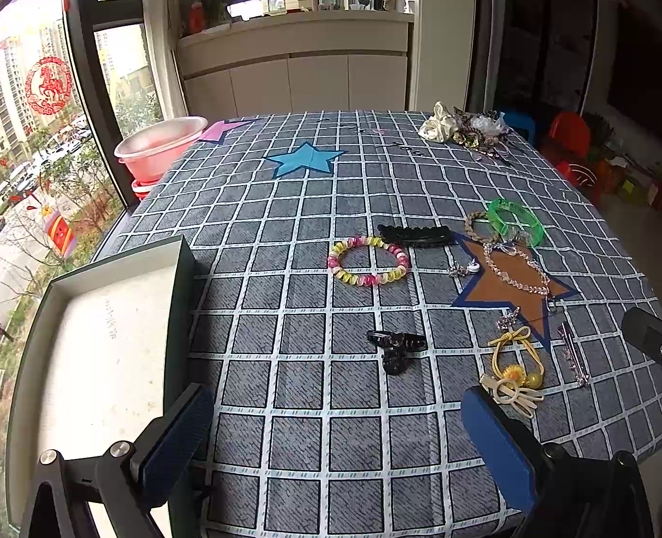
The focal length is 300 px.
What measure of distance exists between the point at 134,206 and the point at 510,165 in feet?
4.633

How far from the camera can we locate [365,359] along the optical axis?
0.205m

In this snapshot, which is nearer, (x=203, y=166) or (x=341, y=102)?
(x=203, y=166)

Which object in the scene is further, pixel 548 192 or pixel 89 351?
pixel 548 192

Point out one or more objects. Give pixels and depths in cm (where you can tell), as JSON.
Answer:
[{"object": "yellow hair tie", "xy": [517, 365]}, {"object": "open box", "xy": [107, 353], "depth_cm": 20.4}, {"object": "clear bead chain", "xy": [517, 274]}, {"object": "green bangle", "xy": [516, 222]}, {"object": "pink-yellow bead bracelet", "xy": [369, 262]}, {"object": "silver clip", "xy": [573, 355], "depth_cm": 18.6}]

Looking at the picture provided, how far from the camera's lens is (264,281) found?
0.857 ft

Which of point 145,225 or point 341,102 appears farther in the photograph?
point 341,102

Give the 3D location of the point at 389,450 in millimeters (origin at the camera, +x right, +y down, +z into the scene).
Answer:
(37, 113, 158)

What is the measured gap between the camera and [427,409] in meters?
0.174

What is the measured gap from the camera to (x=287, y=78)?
4.012ft

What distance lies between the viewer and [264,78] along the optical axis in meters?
1.211

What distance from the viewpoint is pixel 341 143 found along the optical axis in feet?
1.553

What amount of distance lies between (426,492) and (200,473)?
0.147 meters

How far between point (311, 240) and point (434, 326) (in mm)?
144

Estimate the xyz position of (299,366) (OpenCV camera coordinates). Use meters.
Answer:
(-0.023, 0.069, 0.202)

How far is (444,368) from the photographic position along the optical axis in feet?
0.639

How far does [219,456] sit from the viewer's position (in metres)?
0.156

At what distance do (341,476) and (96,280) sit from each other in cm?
32.2
